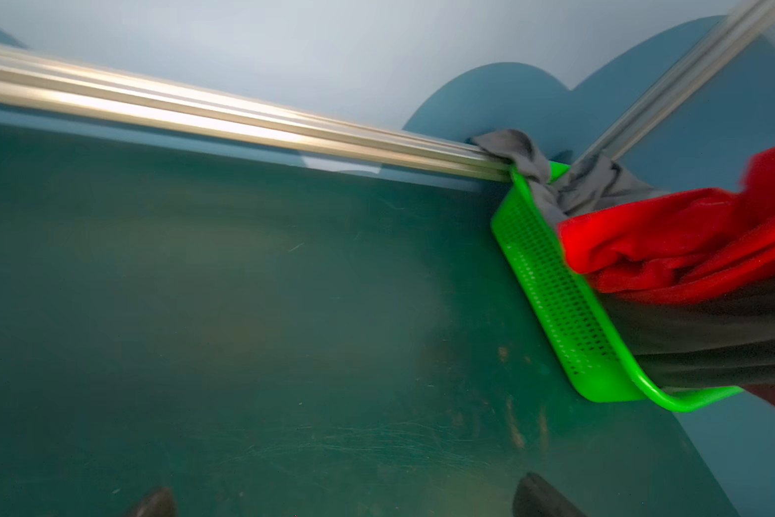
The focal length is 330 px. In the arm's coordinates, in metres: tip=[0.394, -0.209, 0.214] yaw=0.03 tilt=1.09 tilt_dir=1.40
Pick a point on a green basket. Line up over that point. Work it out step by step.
Green basket: pixel (598, 362)
Where the gripper would land: (239, 513)
Offset right in the picture ~ 0.393 m
Offset up in the picture ~ 0.144 m
Picture right, in the arm's axes = (cos(yaw), sin(yaw)) = (cos(0.03), sin(0.03)) = (1.000, 0.030)
Picture up, in the arm's axes = (-sin(yaw), cos(yaw)) = (-0.030, 1.000)
Move = offset right * picture right + offset up * picture up = 0.393 * (1.000, 0.030) + 0.144 * (-0.030, 1.000) = (0.389, 0.156) m
Goal = tip + move = (0.394, -0.209) + (0.389, 0.156) = (0.783, -0.053) m
Distance to move = sqrt(0.389**2 + 0.156**2) = 0.419 m
Lined up to begin with (within 0.02 m)? 0.419 >= 0.02, so no
